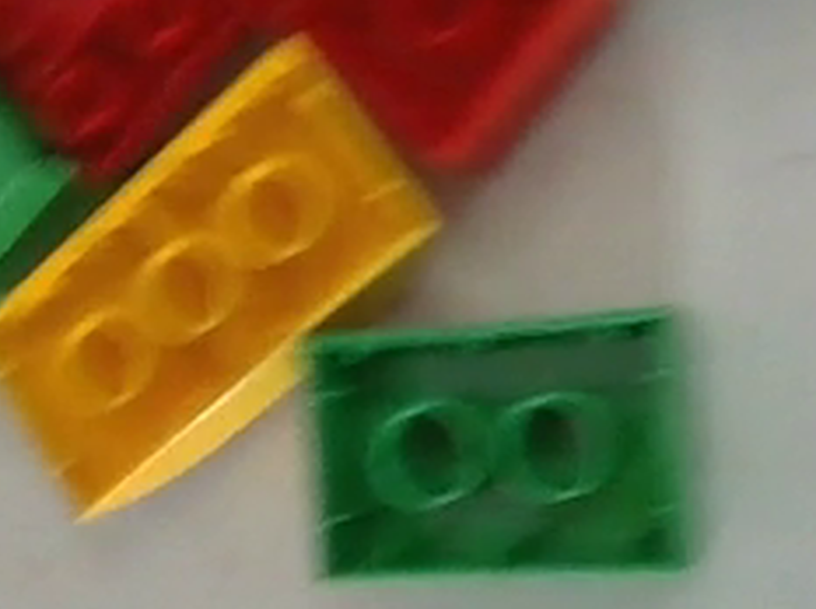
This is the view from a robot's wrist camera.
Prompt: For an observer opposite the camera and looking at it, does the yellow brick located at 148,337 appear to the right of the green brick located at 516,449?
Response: Yes.

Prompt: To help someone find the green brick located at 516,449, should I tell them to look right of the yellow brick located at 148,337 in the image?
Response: Yes.

